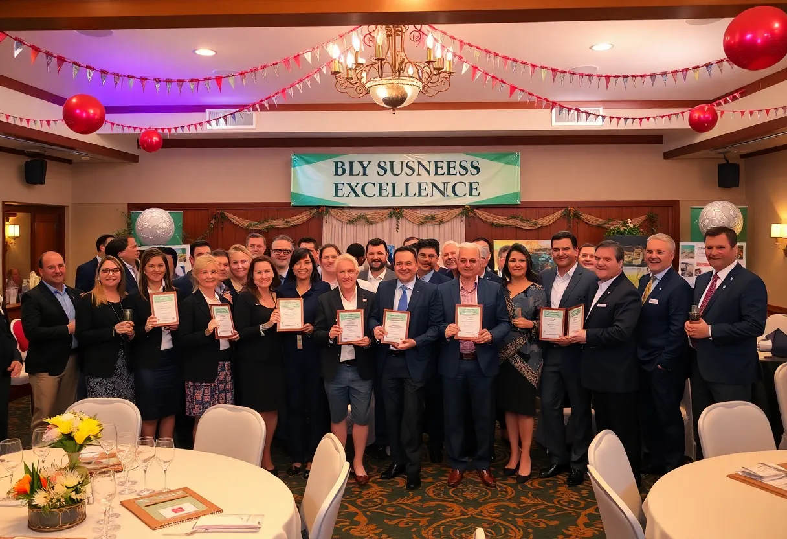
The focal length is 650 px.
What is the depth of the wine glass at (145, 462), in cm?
258.0
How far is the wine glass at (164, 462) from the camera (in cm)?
254.3
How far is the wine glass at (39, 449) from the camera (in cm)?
255.1
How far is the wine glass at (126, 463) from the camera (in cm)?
254.1
